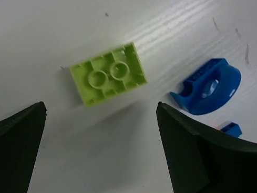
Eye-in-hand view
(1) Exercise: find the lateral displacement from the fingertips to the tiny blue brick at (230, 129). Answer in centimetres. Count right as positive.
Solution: 11.2
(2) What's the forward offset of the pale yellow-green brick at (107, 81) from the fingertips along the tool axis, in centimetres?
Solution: 1.3
